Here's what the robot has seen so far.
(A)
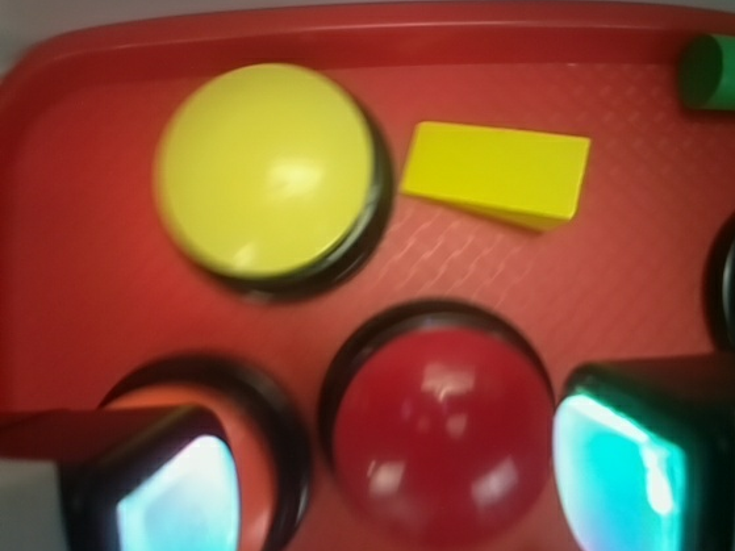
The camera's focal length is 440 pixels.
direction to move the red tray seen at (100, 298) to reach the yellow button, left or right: right
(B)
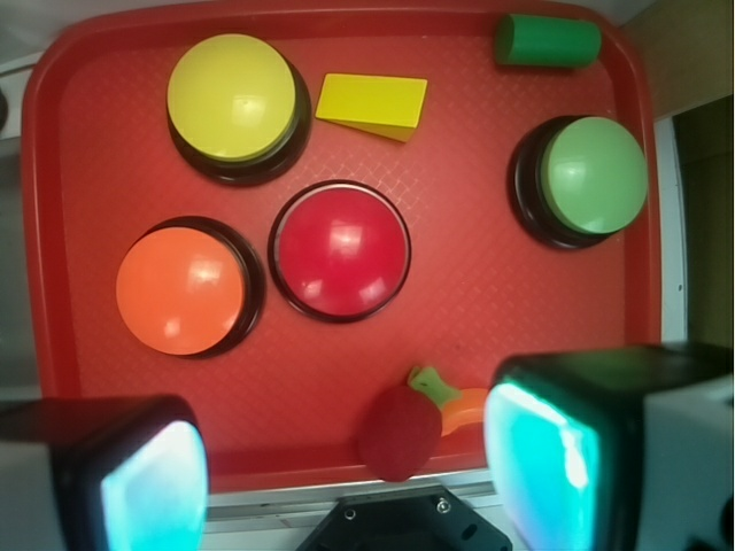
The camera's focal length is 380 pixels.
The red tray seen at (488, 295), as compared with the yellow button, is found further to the right in the image.
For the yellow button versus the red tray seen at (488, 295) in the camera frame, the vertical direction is up.
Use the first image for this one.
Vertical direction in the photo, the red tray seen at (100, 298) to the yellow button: up.
